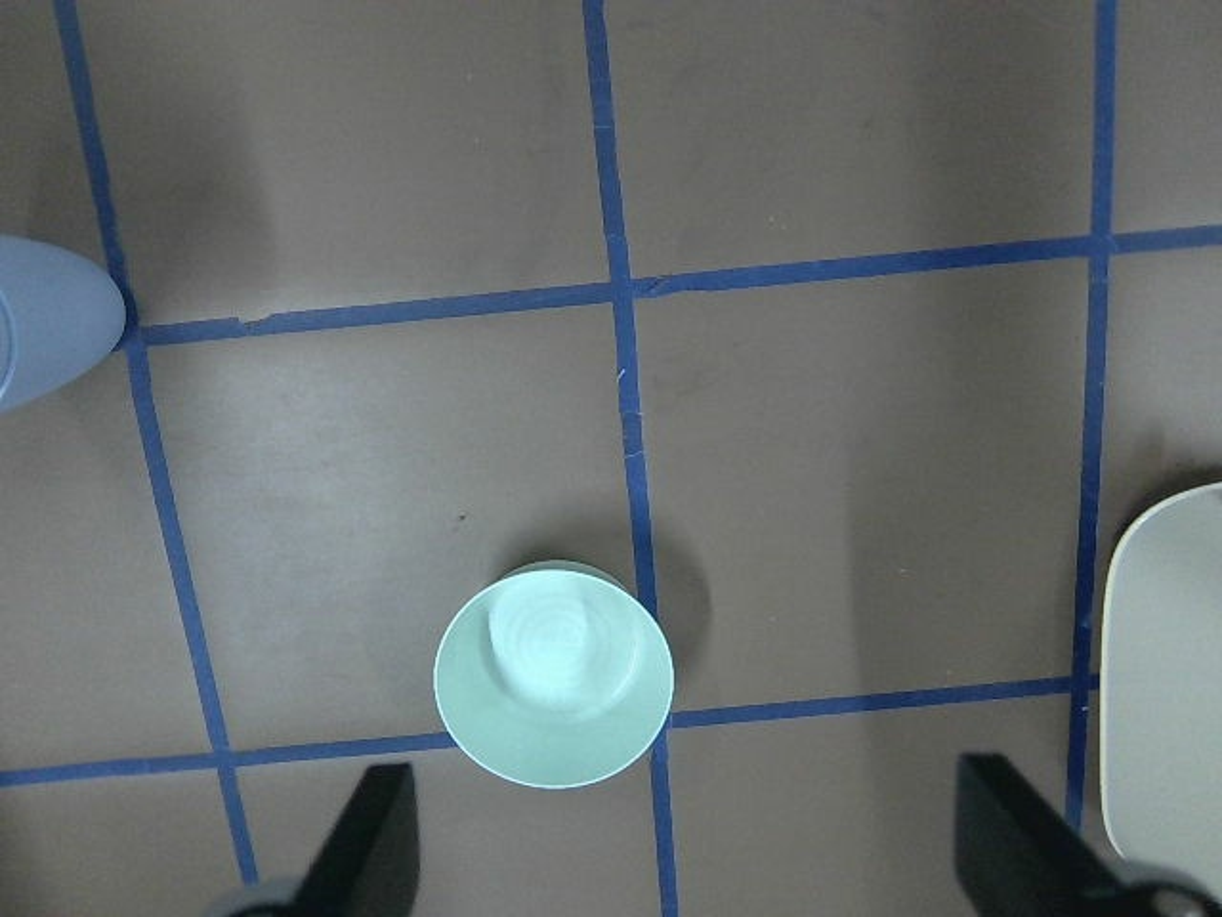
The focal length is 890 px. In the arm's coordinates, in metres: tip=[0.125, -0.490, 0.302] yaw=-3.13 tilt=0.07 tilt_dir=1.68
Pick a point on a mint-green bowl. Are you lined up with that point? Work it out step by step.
Mint-green bowl: at (554, 673)
Where the gripper would land: (634, 466)
Gap right in the image ~ -0.046 m
Gap up in the image ~ -0.115 m
Image right, in the arm's axes = (cos(yaw), sin(yaw)) = (cos(-3.13), sin(-3.13)) = (-1.000, -0.012)
Image up, in the arm's axes = (-sin(yaw), cos(yaw)) = (0.012, -1.000)
Move = gap right * image right + gap up * image up = -0.046 * (-1.000, -0.012) + (-0.115) * (0.012, -1.000) = (0.045, 0.116) m
Goal = tip + move = (0.125, -0.490) + (0.045, 0.116) = (0.170, -0.374) m
Length of the move = sqrt(0.045**2 + 0.116**2) = 0.124 m
Lined up (within 0.02 m)? 0.124 >= 0.02, so no
